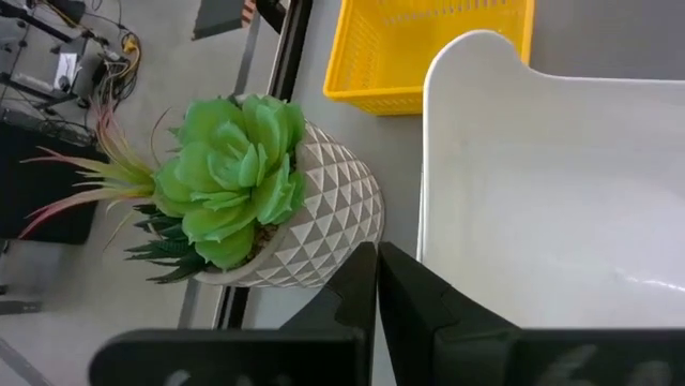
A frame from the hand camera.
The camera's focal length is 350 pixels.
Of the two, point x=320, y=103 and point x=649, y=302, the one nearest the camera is point x=649, y=302.
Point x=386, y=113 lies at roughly 292 mm from the camera.
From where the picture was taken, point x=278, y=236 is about 202 mm away.
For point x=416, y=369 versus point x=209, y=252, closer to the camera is point x=416, y=369.
